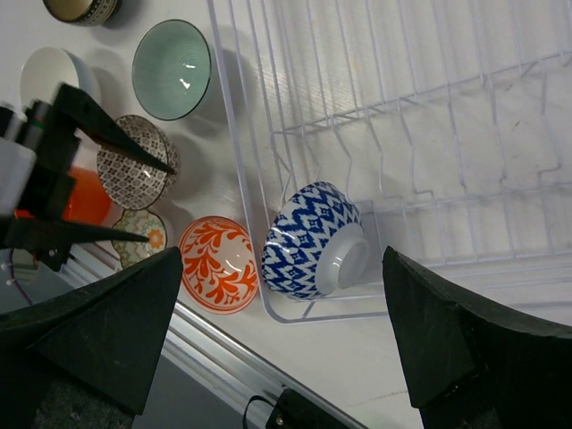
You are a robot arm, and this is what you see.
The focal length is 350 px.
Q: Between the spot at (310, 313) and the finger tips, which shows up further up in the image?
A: The finger tips
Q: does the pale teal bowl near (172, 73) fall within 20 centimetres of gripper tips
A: No
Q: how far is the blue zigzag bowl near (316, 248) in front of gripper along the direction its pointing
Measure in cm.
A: 8.0 centimetres
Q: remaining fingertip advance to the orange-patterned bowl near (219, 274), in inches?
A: 5.7 inches
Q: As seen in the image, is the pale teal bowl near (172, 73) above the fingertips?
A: Yes
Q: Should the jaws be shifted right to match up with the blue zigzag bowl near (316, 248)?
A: Yes
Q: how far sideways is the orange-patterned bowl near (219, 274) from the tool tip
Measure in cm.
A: Left 9.0 centimetres
